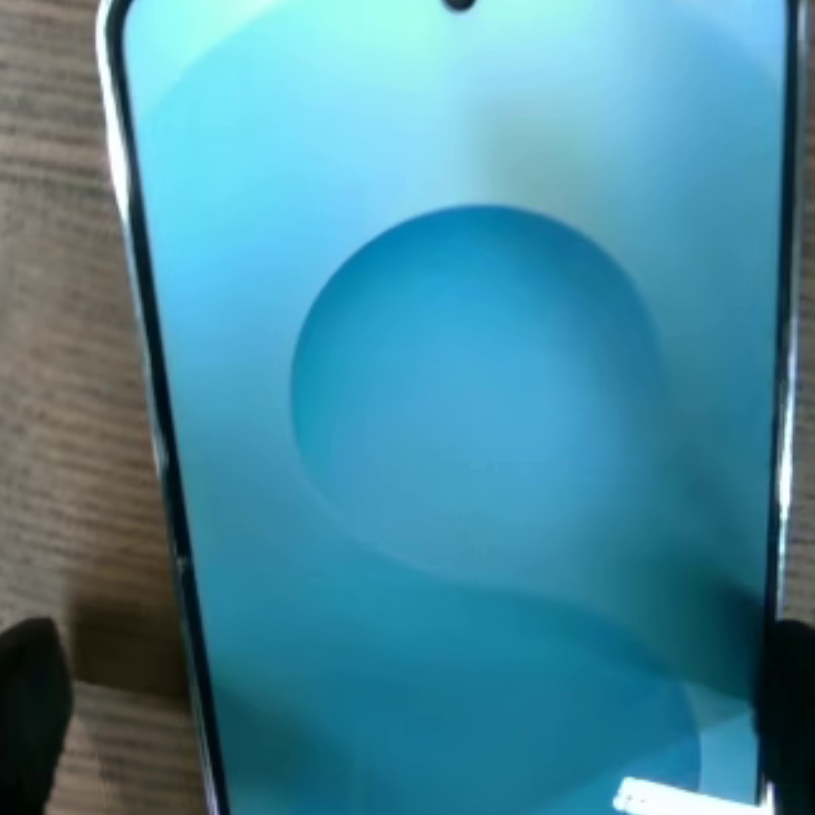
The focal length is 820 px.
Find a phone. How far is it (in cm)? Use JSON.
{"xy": [457, 137], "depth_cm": 8.1}
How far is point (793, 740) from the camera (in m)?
0.087
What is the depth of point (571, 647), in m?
0.094
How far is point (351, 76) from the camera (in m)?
0.080
